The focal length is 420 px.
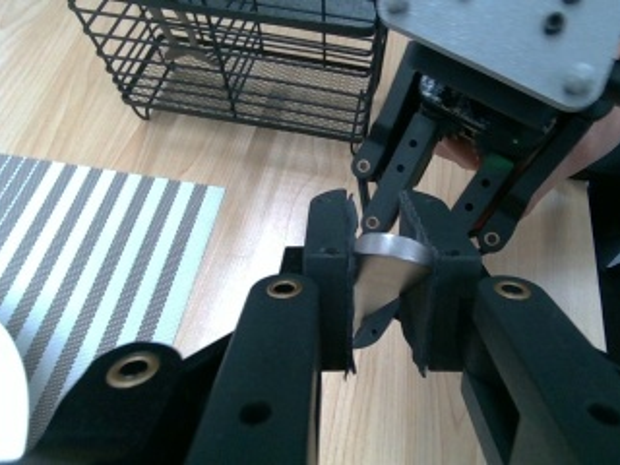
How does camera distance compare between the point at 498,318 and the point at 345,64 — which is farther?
the point at 345,64

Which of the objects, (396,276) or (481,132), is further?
(481,132)

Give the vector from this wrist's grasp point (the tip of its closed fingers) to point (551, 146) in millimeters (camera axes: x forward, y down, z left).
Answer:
(43, -35, -72)

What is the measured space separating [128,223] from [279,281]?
0.292m

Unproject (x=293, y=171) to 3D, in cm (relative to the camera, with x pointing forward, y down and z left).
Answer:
(35.1, -5.0, 1.3)

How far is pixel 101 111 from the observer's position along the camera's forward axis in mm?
393

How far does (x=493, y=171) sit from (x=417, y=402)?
0.169 m

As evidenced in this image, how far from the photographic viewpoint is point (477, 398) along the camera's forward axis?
3.01 inches

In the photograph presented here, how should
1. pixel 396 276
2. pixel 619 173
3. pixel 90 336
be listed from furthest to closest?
1. pixel 619 173
2. pixel 90 336
3. pixel 396 276

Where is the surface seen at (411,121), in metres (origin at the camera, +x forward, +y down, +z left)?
(0.168, -0.045, -0.042)

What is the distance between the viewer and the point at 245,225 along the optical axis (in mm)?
331

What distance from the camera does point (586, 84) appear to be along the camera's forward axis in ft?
0.354

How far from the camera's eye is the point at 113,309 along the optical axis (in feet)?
1.007

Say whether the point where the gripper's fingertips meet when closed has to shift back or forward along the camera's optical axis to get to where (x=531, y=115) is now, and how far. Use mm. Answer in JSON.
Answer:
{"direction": "forward", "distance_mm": 26}

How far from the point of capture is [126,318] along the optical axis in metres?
0.303

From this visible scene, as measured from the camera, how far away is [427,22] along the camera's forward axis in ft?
0.385

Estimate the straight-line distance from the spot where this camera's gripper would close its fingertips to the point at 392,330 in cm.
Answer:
19.1

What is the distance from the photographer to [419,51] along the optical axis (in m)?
0.142

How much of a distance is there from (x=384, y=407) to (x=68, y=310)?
0.746 feet

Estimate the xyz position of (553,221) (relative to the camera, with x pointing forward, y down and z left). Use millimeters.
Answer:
(316, -8, -192)

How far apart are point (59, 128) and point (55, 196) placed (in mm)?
72

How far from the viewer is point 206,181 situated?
35.2 cm

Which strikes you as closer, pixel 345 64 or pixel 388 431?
pixel 388 431

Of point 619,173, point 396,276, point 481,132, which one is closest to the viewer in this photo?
point 396,276

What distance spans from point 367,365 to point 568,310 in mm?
149

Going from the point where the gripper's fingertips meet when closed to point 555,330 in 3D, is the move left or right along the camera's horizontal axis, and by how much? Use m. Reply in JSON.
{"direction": "right", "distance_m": 0.018}

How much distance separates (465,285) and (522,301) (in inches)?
0.51
